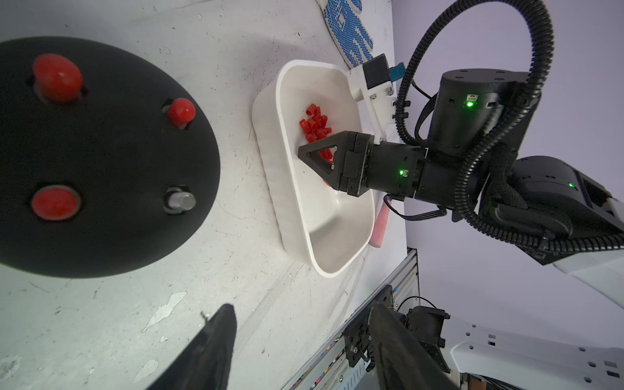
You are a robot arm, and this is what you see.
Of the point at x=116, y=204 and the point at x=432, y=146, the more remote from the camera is the point at x=432, y=146.
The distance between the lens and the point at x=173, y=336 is 8.1 inches.
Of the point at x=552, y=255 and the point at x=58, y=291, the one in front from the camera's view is the point at x=58, y=291.
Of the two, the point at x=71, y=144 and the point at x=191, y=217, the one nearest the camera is the point at x=71, y=144.
